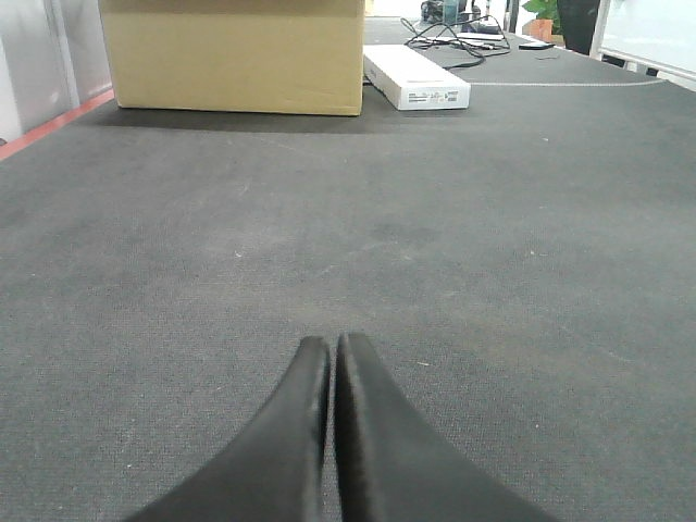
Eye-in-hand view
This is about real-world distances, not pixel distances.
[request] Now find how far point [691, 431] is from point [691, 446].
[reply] approx 13 millimetres
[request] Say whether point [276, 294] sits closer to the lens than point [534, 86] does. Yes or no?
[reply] Yes
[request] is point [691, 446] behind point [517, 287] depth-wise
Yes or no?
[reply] No
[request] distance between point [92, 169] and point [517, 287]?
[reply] Around 558 millimetres.
